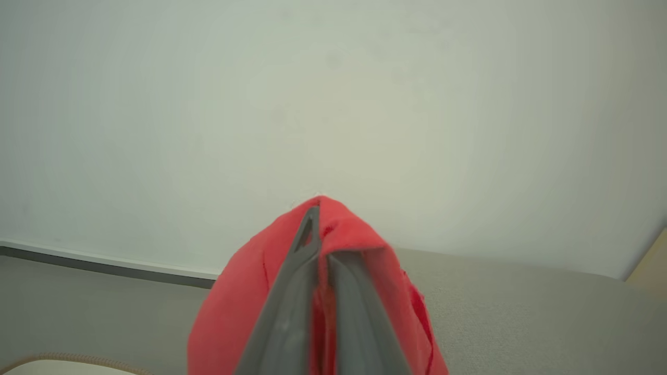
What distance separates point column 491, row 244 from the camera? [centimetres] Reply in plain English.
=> From the lens, point column 491, row 244 is about 74.9cm away.
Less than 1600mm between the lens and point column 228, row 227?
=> yes
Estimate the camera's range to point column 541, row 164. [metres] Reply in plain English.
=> From where the picture was taken, point column 541, row 164 is about 0.657m away.
